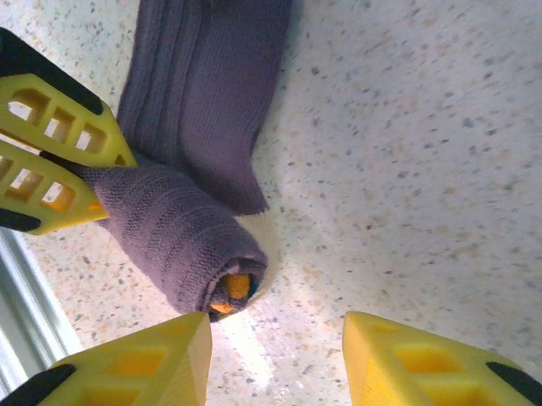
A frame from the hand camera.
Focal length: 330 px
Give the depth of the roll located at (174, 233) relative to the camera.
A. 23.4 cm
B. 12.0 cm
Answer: B. 12.0 cm
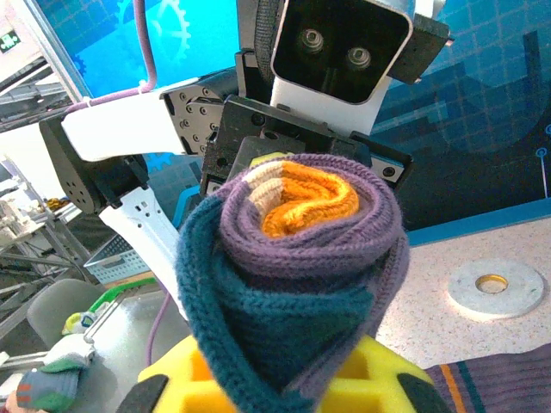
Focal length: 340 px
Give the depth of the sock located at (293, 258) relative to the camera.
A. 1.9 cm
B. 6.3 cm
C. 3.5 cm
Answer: B. 6.3 cm
